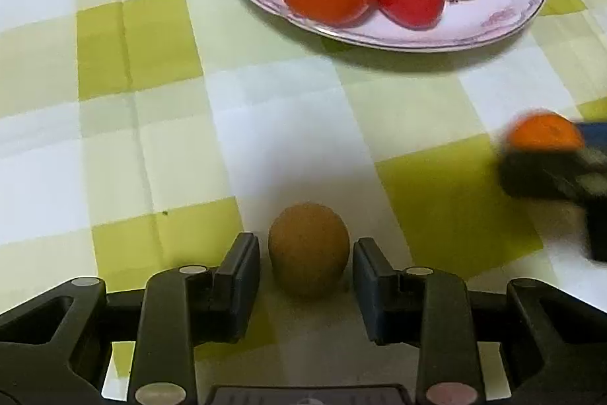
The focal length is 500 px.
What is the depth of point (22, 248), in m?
0.153
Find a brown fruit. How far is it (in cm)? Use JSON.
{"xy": [308, 244], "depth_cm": 15.0}
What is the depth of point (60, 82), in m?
0.191
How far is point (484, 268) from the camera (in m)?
0.171
